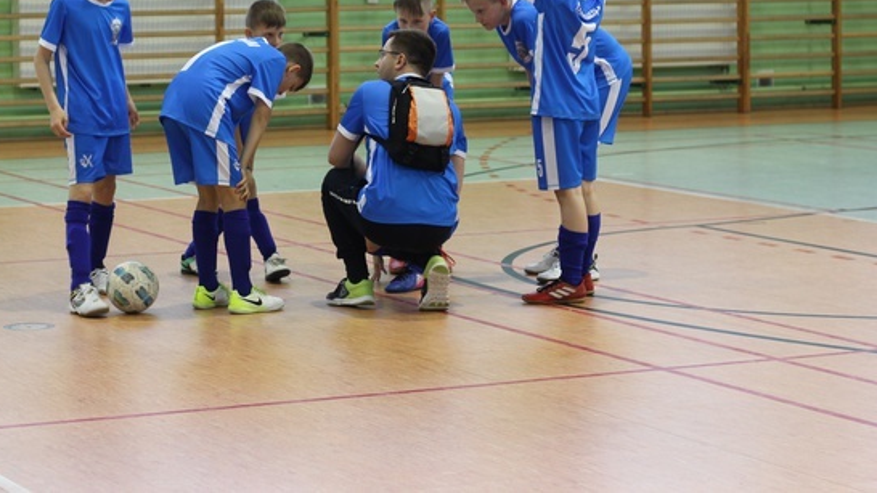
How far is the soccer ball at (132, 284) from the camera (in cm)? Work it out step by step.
Opposite edges: (132, 260), (132, 314)
Real span ≈ 19.4 cm
Span in pixels = 314 - 260 = 54 px
Focal length ≈ 2700 px
Depth = focal length · real span / span in pixels = 2700 · 19.4 / 54 = 970.0 cm
